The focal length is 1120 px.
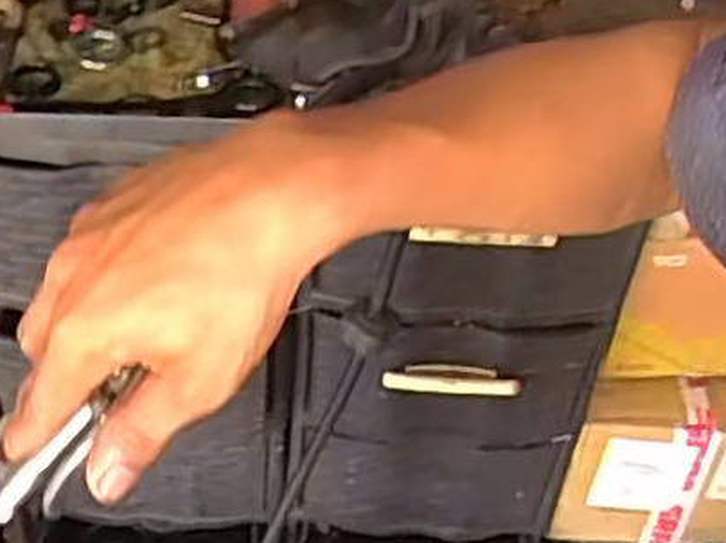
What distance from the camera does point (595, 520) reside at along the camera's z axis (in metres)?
1.438

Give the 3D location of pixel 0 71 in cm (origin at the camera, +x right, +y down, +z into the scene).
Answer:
(-33.6, -18.6, 101.5)

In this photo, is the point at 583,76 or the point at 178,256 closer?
the point at 178,256

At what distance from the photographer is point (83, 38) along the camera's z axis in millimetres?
1058

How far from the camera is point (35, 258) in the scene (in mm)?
1088

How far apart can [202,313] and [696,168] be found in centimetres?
20.8

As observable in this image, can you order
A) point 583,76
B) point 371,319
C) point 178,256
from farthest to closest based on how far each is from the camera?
point 371,319
point 583,76
point 178,256

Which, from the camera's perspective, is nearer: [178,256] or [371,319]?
[178,256]

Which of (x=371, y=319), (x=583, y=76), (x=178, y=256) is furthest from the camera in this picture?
(x=371, y=319)

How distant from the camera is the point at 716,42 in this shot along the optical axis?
464 millimetres

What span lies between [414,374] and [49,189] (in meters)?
0.419

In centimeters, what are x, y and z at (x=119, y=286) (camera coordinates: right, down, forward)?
(-8.5, 0.5, 38.6)

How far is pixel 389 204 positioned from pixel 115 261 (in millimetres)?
101

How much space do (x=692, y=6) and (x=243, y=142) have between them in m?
0.878

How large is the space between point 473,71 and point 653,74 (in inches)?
3.03

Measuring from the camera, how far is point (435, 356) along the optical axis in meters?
1.170

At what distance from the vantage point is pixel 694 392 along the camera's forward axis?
1.324 metres

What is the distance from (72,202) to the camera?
3.384 ft

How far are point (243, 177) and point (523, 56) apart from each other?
149 mm

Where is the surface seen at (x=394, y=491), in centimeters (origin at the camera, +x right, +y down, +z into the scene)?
(3.6, 26.4, 135.4)

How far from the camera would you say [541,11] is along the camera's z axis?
1.161 m

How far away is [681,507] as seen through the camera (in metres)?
1.404
